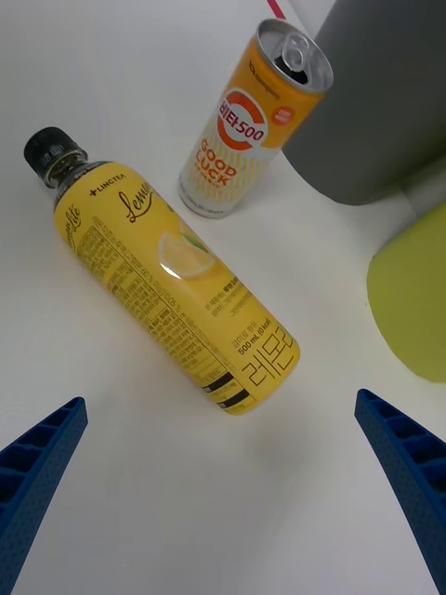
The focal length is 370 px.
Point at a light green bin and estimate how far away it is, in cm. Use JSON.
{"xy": [413, 297], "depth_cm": 31.0}
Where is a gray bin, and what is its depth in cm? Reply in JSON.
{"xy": [381, 103], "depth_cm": 29.1}
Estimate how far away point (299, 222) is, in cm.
35.3
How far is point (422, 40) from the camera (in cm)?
24.9
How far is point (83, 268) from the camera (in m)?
0.244
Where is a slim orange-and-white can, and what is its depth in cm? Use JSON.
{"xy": [252, 123], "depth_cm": 21.7}
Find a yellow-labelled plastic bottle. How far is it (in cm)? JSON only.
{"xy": [167, 280], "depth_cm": 20.0}
